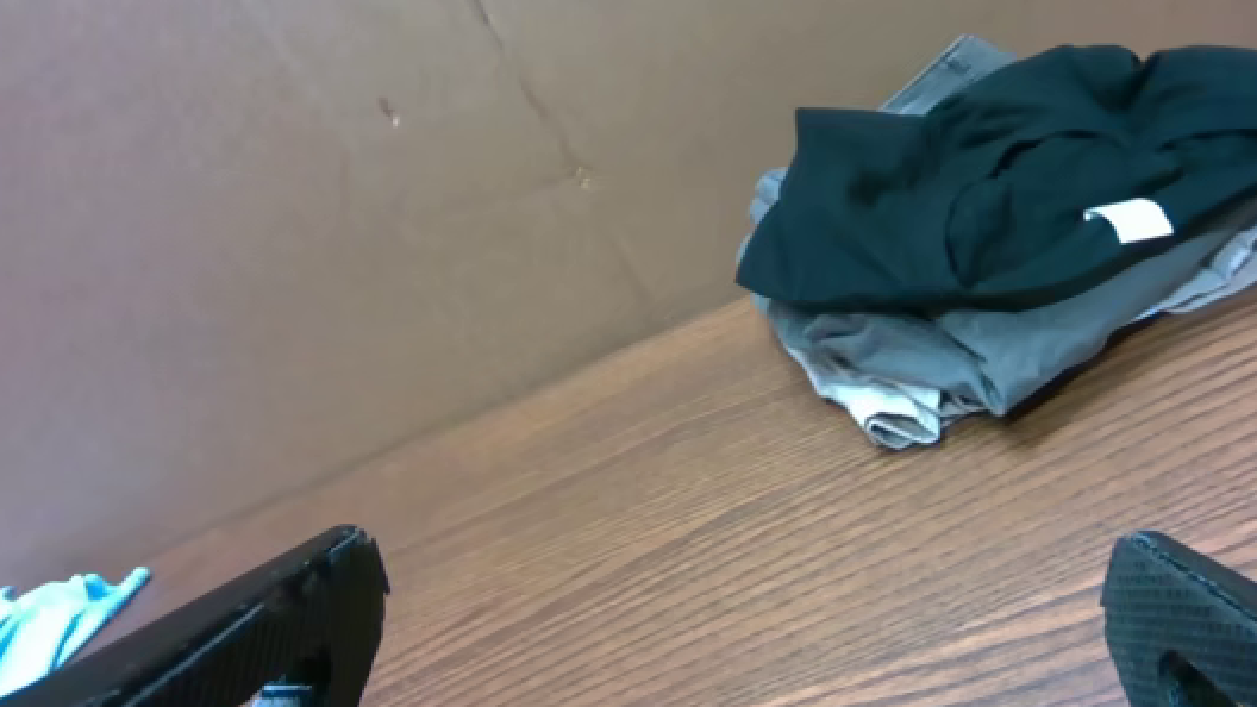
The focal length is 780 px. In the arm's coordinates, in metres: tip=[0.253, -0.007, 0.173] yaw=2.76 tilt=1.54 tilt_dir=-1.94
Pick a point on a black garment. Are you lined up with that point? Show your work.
Black garment: pixel (927, 215)
Spot straight below the gripper: below the picture
Offset right in the picture ≈ 0.055 m
Offset up in the picture ≈ 0.295 m
Picture right, in the arm's axes = (cos(yaw), sin(yaw)) = (cos(2.76), sin(2.76)) = (-0.928, 0.372)
Picture up, in the arm's axes = (-sin(yaw), cos(yaw)) = (-0.372, -0.928)
Move = offset right * picture right + offset up * picture up = 0.055 * (-0.928, 0.372) + 0.295 * (-0.372, -0.928) = (-0.161, -0.253) m
Goal = tip + move = (0.253, -0.007) + (-0.161, -0.253) = (0.092, -0.260) m
Distance to move = sqrt((-0.161)^2 + (-0.253)^2) = 0.300 m
Lined up (within 0.02 m)? 0.300 >= 0.02, so no
